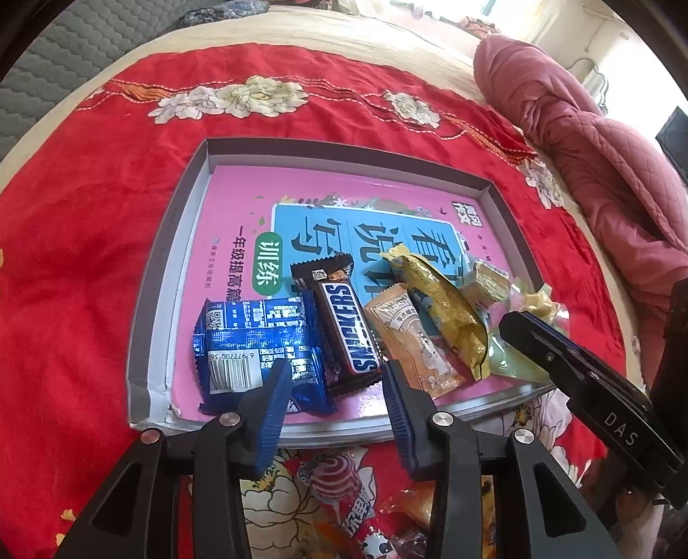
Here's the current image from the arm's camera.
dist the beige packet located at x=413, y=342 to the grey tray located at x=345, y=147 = 178 millimeters
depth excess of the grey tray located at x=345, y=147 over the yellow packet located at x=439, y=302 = 57 millimeters
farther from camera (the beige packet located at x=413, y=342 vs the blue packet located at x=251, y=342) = the beige packet
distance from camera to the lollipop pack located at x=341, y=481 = 112 millimeters
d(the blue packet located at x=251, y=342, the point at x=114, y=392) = 97 millimeters
